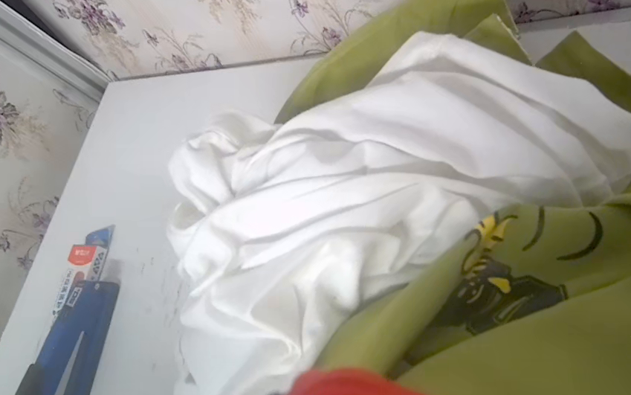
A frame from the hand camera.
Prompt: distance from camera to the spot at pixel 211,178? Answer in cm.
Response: The spot at pixel 211,178 sits 32.0 centimeters from the camera.

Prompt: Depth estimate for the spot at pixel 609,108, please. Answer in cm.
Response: The spot at pixel 609,108 appears at a camera distance of 25.7 centimeters.

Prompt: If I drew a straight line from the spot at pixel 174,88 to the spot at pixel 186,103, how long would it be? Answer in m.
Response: The spot at pixel 174,88 and the spot at pixel 186,103 sit about 0.041 meters from each other.

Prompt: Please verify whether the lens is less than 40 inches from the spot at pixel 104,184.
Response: yes

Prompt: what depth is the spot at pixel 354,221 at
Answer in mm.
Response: The spot at pixel 354,221 appears at a camera distance of 270 millimeters.

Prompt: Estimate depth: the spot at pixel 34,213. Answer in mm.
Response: The distance from the camera to the spot at pixel 34,213 is 702 millimeters.

